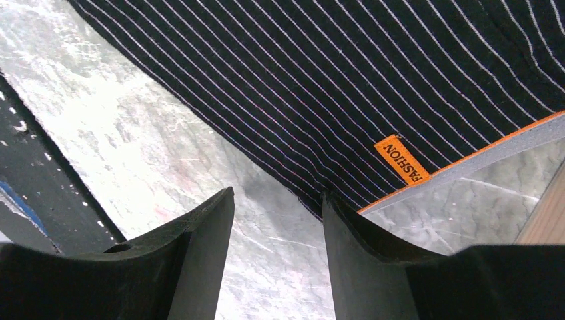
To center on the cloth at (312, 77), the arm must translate right.
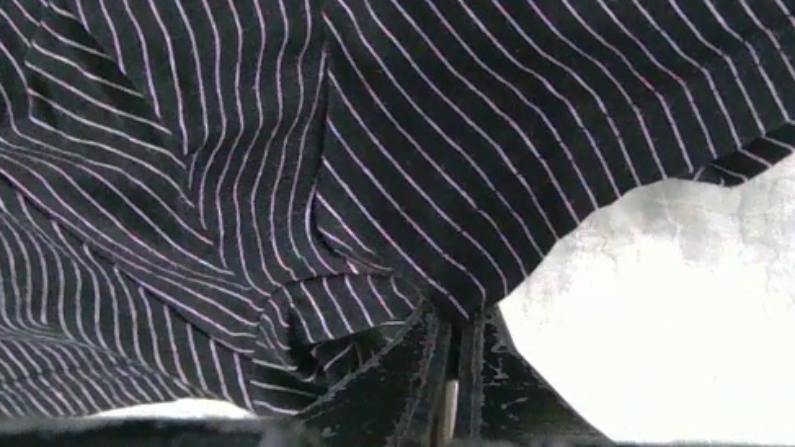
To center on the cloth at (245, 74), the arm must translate left.
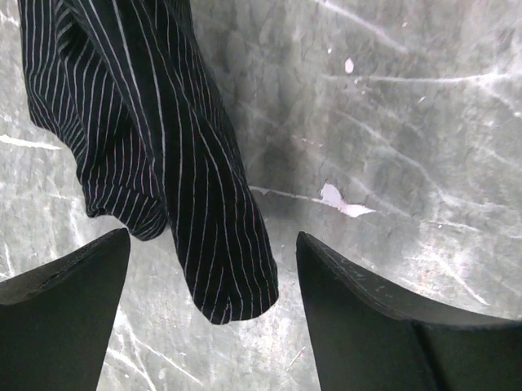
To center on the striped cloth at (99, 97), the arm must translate left.
